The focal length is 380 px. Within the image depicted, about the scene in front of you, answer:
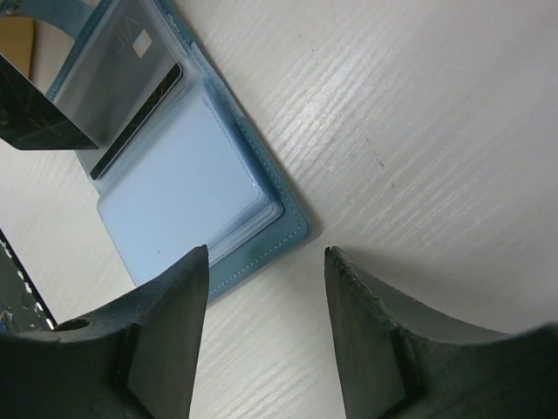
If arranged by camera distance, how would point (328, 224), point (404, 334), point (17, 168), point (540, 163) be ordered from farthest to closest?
point (17, 168), point (328, 224), point (540, 163), point (404, 334)

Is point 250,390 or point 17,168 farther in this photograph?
point 17,168

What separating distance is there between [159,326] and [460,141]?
0.357 feet

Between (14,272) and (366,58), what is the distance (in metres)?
0.293

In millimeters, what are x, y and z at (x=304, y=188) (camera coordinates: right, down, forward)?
(10, -8, 156)

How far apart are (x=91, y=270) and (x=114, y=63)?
0.126 metres

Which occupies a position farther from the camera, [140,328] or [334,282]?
[334,282]

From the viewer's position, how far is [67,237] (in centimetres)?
24.1

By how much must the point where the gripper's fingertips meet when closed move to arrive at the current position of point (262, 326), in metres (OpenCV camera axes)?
(-0.002, 0.037, 0.026)

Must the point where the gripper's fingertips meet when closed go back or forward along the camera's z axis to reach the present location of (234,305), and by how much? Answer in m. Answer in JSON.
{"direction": "forward", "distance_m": 0.032}

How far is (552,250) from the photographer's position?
0.118 metres

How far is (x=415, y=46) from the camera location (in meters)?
0.129

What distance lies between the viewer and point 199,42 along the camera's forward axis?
0.171 metres

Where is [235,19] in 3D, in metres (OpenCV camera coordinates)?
(-0.019, -0.081, 0.160)

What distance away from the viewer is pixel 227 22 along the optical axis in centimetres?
16.2

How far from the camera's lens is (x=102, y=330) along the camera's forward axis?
68 millimetres

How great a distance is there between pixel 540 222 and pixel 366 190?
56mm

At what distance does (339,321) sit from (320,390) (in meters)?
0.067

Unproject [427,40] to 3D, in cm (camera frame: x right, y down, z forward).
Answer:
(5.0, -5.7, 12.7)

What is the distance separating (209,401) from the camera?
19.9 centimetres

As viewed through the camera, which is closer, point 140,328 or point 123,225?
point 140,328

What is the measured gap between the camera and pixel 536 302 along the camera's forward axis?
0.401ft

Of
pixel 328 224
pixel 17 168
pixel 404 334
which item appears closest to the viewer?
pixel 404 334

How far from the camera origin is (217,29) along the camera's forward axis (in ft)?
0.543

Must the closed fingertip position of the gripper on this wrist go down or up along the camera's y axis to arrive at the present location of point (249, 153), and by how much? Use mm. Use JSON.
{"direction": "up", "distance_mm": 41}

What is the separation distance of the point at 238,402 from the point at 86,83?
0.614ft

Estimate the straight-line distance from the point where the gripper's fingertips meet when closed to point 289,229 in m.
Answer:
0.014
